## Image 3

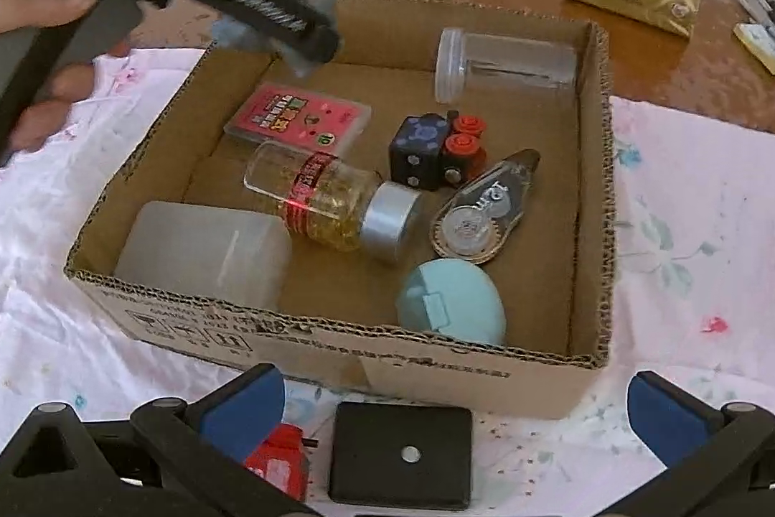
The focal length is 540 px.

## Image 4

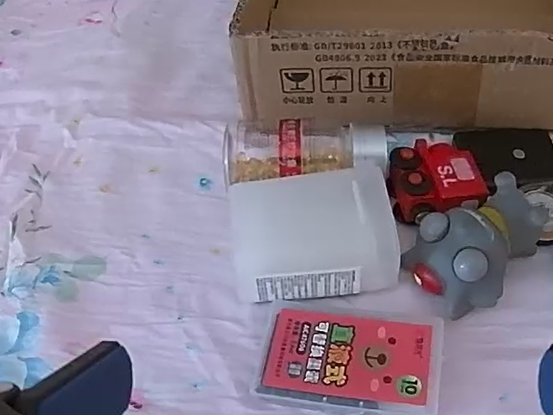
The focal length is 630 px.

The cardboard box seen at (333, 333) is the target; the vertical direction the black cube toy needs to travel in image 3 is down.
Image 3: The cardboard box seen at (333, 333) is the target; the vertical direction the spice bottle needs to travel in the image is down.
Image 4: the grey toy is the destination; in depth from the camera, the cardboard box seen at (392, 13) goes closer
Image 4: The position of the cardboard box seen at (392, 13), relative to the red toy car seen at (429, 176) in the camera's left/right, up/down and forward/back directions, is 0.7 cm to the left, 13.9 cm up and 14.4 cm forward.
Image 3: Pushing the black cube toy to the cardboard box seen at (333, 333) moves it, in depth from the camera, closer
